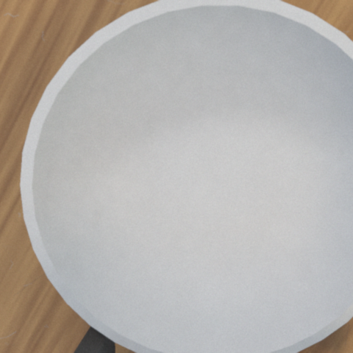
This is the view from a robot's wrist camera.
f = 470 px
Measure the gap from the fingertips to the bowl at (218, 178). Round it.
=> approximately 6 centimeters
